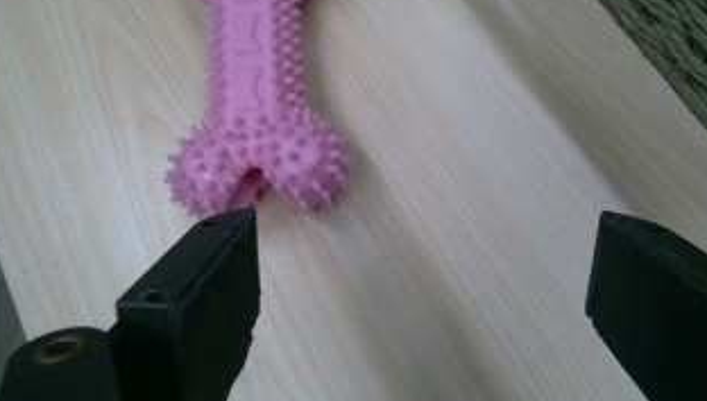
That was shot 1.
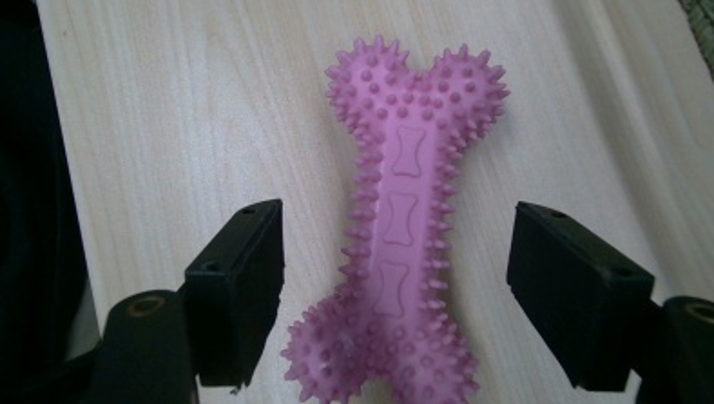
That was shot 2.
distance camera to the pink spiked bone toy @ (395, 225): 11.9 cm
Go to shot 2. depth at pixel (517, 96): 14.7 cm
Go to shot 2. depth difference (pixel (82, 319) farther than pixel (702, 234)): 8.7 cm
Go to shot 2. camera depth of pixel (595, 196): 14.2 cm
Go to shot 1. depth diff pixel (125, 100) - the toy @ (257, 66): 3.3 cm
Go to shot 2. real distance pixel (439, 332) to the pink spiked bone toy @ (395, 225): 3.4 cm
